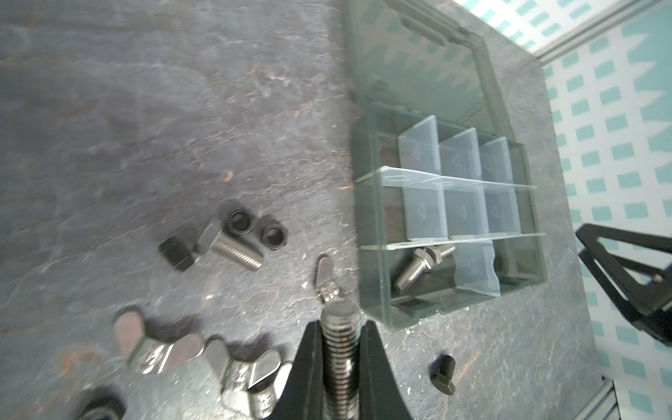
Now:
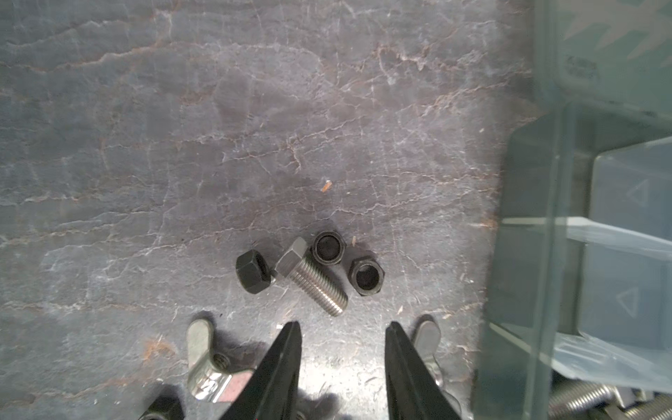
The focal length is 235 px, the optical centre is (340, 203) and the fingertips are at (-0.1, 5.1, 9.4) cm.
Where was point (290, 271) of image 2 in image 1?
[213, 242]
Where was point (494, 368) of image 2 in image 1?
[368, 275]
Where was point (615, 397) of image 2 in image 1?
[427, 266]
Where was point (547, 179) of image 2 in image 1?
[369, 149]
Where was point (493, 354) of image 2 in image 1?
[366, 267]
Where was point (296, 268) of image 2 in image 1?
[217, 239]
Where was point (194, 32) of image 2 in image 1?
[60, 49]
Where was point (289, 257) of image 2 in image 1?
[210, 231]
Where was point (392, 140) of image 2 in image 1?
[275, 137]
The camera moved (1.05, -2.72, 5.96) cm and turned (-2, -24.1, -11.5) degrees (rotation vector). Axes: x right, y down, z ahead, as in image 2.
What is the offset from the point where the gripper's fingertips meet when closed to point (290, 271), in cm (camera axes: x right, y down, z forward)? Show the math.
Match in image 1: (213, 242)
Lens distortion: small
Without the rotation = (213, 242) rotated by (2, 24.1, 11.5) degrees = (318, 216)
Shift in y = 216 - 271 = -55 px
Pixels from centre = 216 - 203 = 13 px
Depth = (focal length * move down - pixels from centre * move ahead) / shift = (235 * (-2.72) - 13 * 5.96) / (-55) = (-639.2 - 77.48) / (-55) = -716.68 / (-55) = 13.0 cm
Right of the camera ≈ -2.8 cm
Down from the camera ≈ 3.5 cm
Offset = (right, down, depth) - fingertips = (-2.8, 3.5, 13.0) - (-0.1, 5.1, 9.4) = (-2.7, -1.6, 3.6) cm
If I closed now, would that point be between the fingertips? no
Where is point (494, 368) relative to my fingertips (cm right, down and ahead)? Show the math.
Match in image 1: (368, 275)
Lens distortion: small
Without the rotation = (368, 275) rotated by (2, 24.1, 11.5) degrees = (461, 291)
Shift in y = 291 - 368 = -77 px
Pixels from centre = 291 - 203 = 88 px
Depth = (focal length * move down - pixels from centre * move ahead) / shift = (235 * (-2.72) - 88 * 5.96) / (-77) = (-639.2 - 524.48) / (-77) = -1163.68 / (-77) = 15.1 cm
Right of the camera ≈ 9.9 cm
Down from the camera ≈ 10.0 cm
Offset = (right, down, depth) - fingertips = (9.9, 10.0, 15.1) - (-0.1, 5.1, 9.4) = (10.0, 4.9, 5.7) cm
If I closed now, would that point be between the fingertips? no
